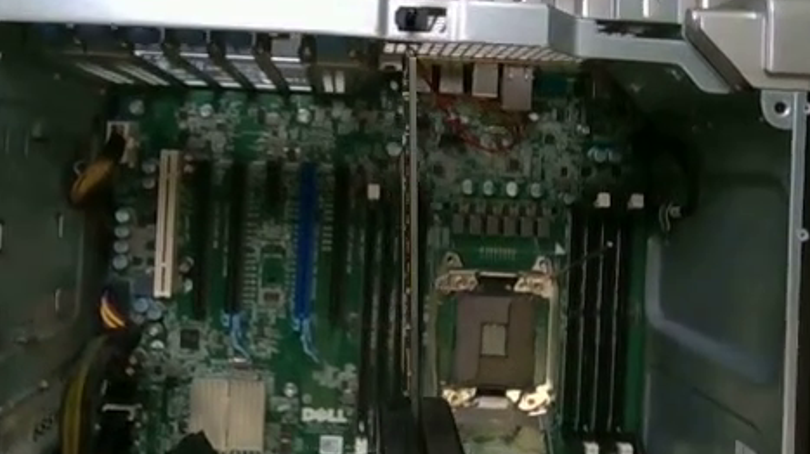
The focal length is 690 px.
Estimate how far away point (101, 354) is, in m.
0.331
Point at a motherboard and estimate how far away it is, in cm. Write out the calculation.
Pixel: (254, 276)
Edges: (110, 268), (639, 280)
Apparent span = √((639 - 110)² + (280 - 268)²) = 529 px
Physical span ≈ 31.8 cm
Distance = focal length × physical span / apparent span = 690 × 31.8 / 529 = 41.5 cm
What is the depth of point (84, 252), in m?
0.384
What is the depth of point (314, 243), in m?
0.412
